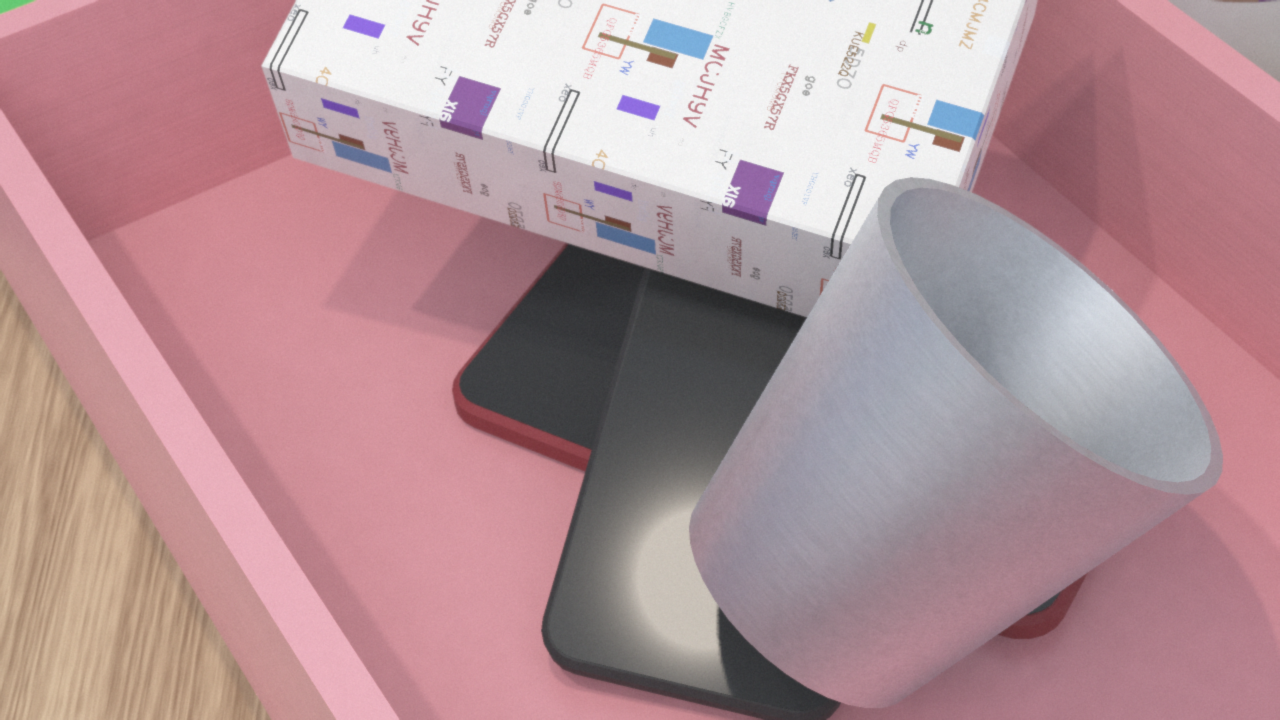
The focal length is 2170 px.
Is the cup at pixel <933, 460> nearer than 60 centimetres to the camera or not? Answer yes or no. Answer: yes
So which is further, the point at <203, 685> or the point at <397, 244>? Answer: the point at <397, 244>
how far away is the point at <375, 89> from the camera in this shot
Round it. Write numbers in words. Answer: forty-eight centimetres
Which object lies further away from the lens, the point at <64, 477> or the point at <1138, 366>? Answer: the point at <64, 477>
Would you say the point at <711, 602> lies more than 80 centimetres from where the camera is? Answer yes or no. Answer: no
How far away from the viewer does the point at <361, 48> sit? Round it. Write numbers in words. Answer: forty-eight centimetres
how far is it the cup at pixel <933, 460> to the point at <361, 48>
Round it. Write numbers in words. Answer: seventeen centimetres
